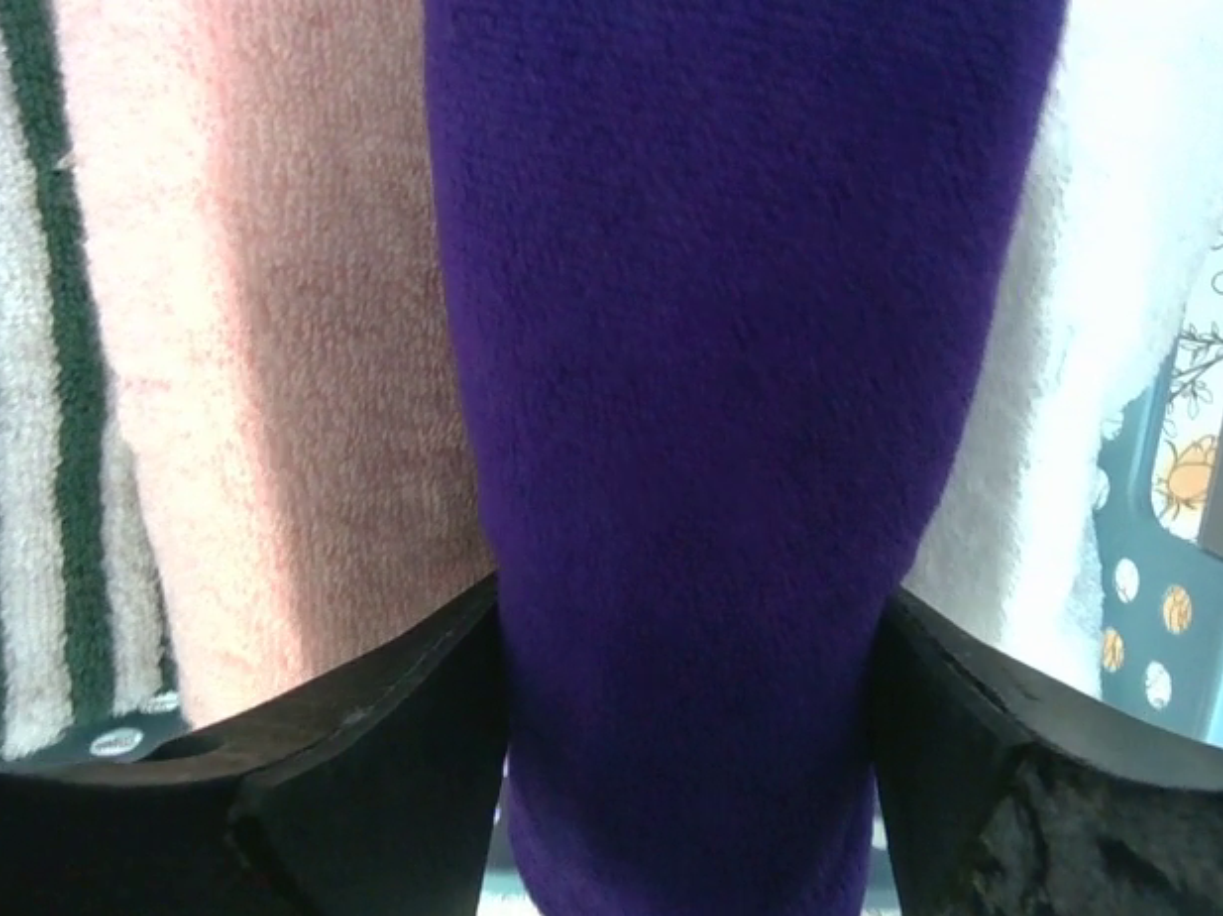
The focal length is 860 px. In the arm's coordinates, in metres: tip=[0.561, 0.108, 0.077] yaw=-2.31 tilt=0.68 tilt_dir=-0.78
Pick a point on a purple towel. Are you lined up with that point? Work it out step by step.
Purple towel: pixel (736, 298)
Spot straight below the gripper: (686, 586)
Gap right in the picture ≈ 0.004 m
Gap up in the picture ≈ 0.049 m
Picture right, in the arm's axes = (cos(yaw), sin(yaw)) = (cos(-2.31), sin(-2.31)) = (-0.674, -0.739)
Picture up, in the arm's axes = (-sin(yaw), cos(yaw)) = (0.739, -0.674)
Move = gap right × picture right + gap up × picture up = 0.004 × (-0.674, -0.739) + 0.049 × (0.739, -0.674) = (0.034, -0.036) m
Target = tip + move = (0.561, 0.108) + (0.034, -0.036) = (0.595, 0.072) m
Distance to move = √(0.034² + (-0.036)²) = 0.050 m
Lined up (within 0.02 m)? 0.050 ≥ 0.02, so no
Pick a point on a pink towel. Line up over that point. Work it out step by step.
Pink towel: pixel (300, 357)
Spot straight below the gripper: (686, 586)
Gap right in the picture ≈ -0.055 m
Gap up in the picture ≈ 0.041 m
Picture right, in the arm's axes = (cos(yaw), sin(yaw)) = (cos(-2.31), sin(-2.31)) = (-0.674, -0.739)
Picture up, in the arm's axes = (-sin(yaw), cos(yaw)) = (0.739, -0.674)
Move = gap right × picture right + gap up × picture up = -0.055 × (-0.674, -0.739) + 0.041 × (0.739, -0.674) = (0.067, 0.013) m
Target = tip + move = (0.561, 0.108) + (0.067, 0.013) = (0.628, 0.121) m
Distance to move = √(0.067² + 0.013²) = 0.068 m
Lined up to begin with (within 0.02 m)? 0.068 ≥ 0.02, so no
